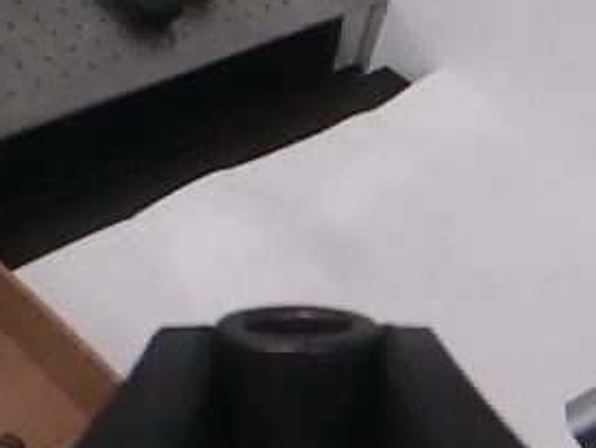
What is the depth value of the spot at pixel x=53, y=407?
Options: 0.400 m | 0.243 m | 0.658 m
0.658 m
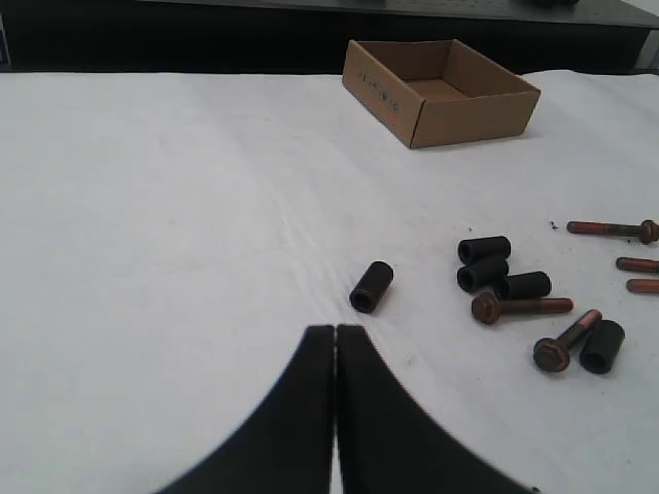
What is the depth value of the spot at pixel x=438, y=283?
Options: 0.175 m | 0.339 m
0.339 m
